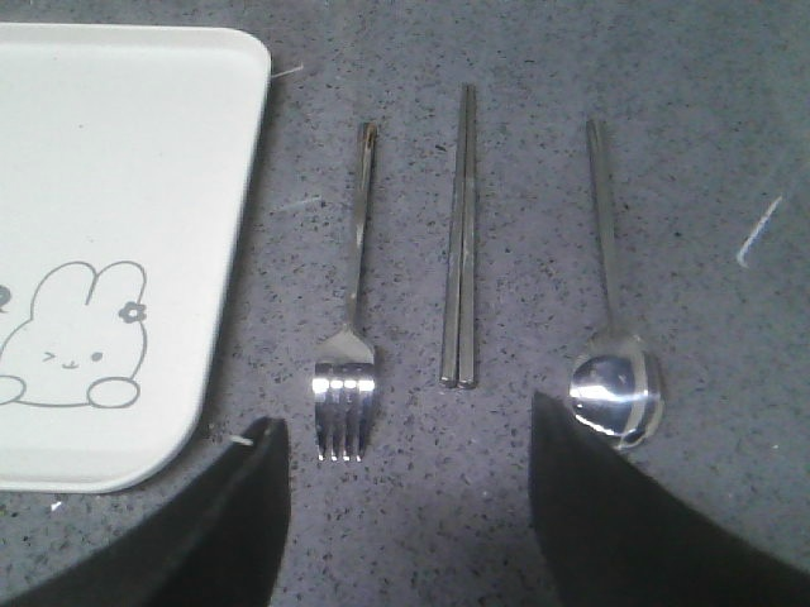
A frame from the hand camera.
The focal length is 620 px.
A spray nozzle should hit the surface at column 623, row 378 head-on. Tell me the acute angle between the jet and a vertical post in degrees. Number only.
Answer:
6
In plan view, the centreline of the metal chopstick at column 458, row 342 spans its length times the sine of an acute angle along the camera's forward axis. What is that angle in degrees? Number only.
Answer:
86
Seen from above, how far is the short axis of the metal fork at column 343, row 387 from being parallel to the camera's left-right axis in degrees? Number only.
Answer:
2
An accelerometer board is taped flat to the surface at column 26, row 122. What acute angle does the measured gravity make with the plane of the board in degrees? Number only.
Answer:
89
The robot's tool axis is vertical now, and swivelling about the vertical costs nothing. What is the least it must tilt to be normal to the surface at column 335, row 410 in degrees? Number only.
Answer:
6
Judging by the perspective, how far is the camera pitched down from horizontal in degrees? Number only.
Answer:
58
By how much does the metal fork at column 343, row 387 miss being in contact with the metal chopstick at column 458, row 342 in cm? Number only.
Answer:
2.7
